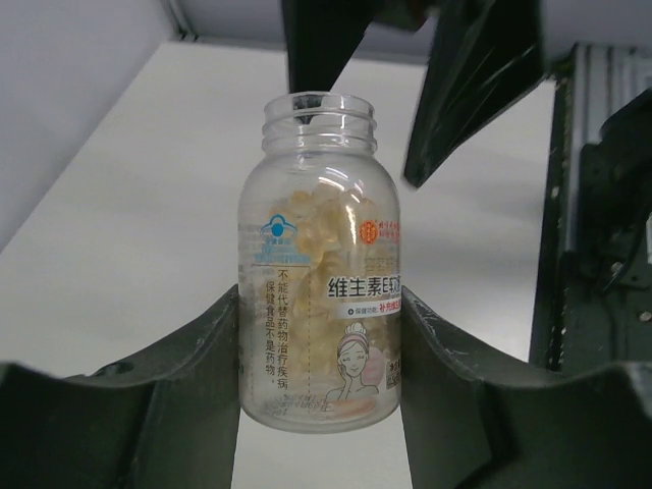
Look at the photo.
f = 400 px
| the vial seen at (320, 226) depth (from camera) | 109 millimeters |
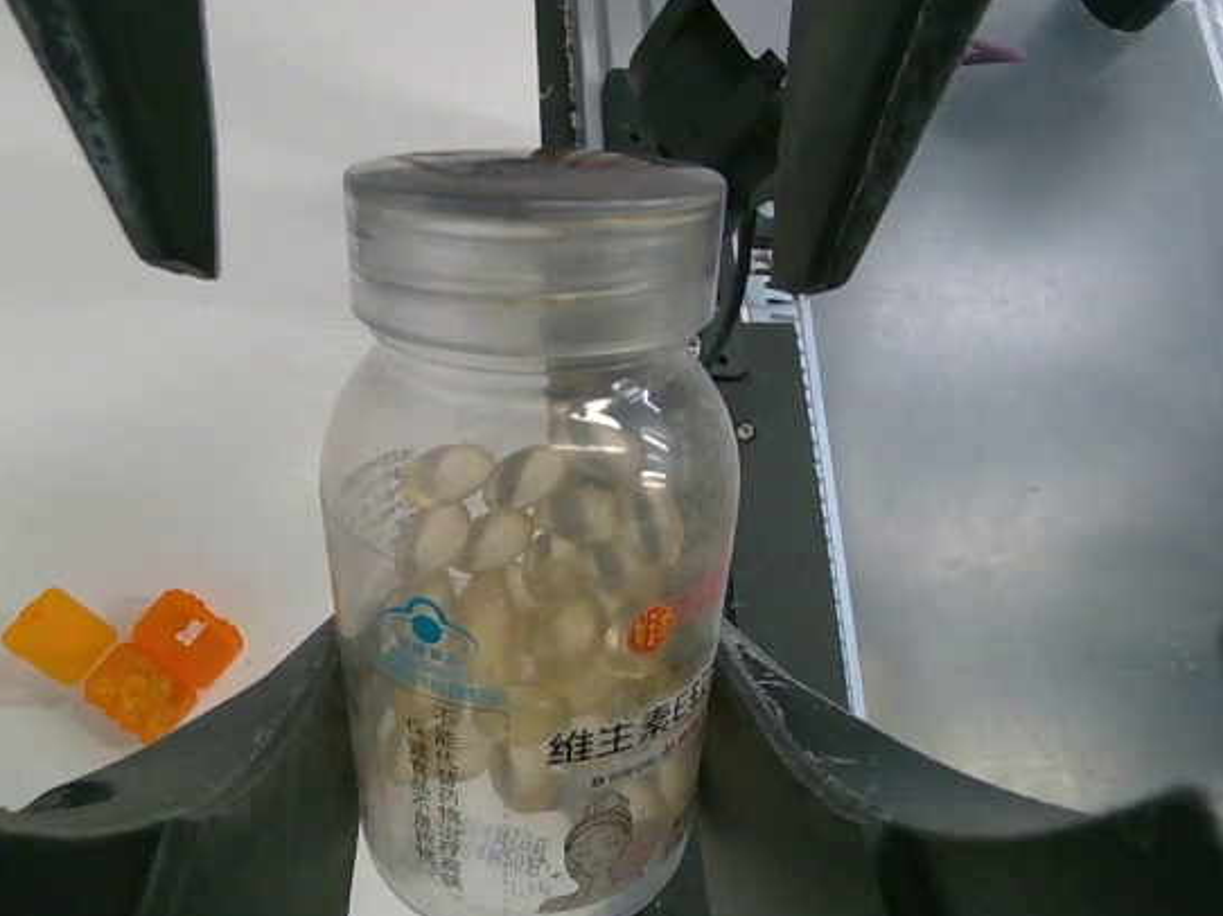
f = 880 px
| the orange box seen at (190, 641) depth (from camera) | 369 millimeters |
